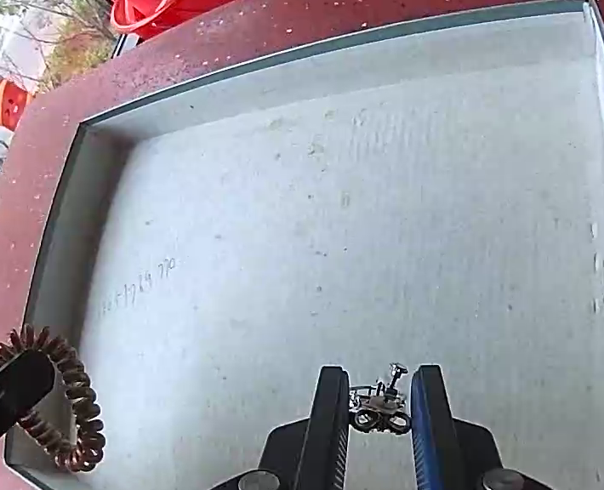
closer one? the surface at <458, 8> / the small charm located at <380, 407> -> The small charm located at <380, 407> is in front.
What's the camera depth reading for the surface at <221, 105>? No need to be exact. -> Maybe 27 cm.
Distance from camera: which is greater, the surface at <422, 127> or the surface at <20, 367>? -> It's the surface at <422, 127>.
How much farther from the camera is the surface at <329, 221> than the surface at <589, 261>? No need to be exact. -> Roughly 6 cm.
Checking: how far is the surface at <282, 293> from my camera right now? No need to be exact. -> Close to 22 cm.
Please determine how far apart the small charm located at <380, 407> and the surface at <422, 127> are. No need to be exact. -> Close to 13 cm.
